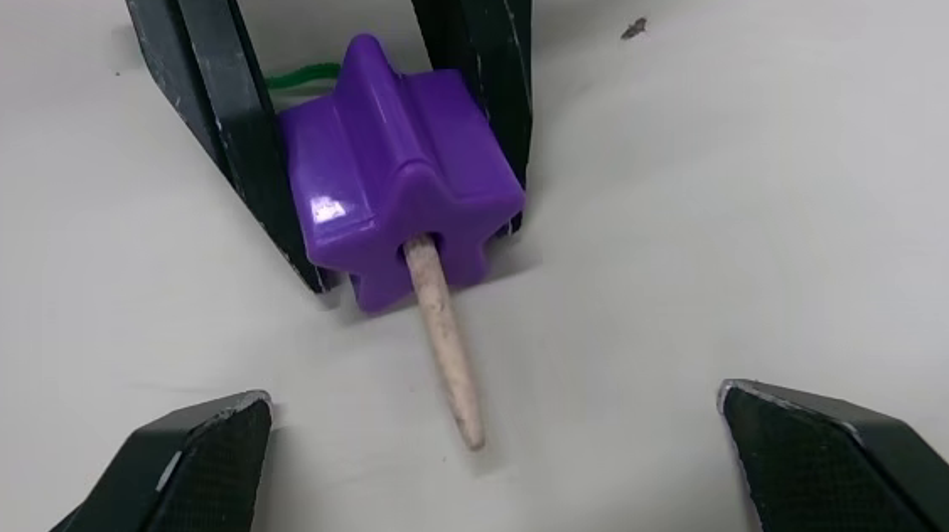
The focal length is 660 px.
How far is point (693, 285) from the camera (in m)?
0.110
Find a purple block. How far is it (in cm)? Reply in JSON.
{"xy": [395, 155], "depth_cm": 8.8}
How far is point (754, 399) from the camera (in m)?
0.091
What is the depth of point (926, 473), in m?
0.066
